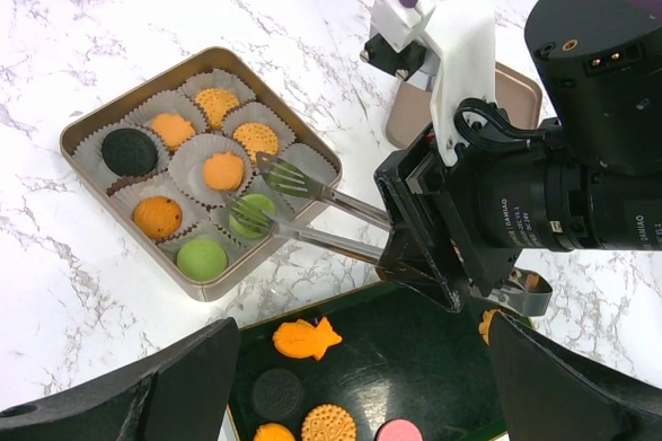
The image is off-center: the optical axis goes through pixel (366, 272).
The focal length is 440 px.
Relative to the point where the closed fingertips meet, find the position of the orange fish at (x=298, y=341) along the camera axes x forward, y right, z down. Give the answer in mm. (251, -60, 44)
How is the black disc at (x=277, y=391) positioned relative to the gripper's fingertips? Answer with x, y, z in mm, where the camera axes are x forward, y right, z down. (239, -76, 87)
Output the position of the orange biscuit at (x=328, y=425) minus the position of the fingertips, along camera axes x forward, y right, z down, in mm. (241, -31, 117)
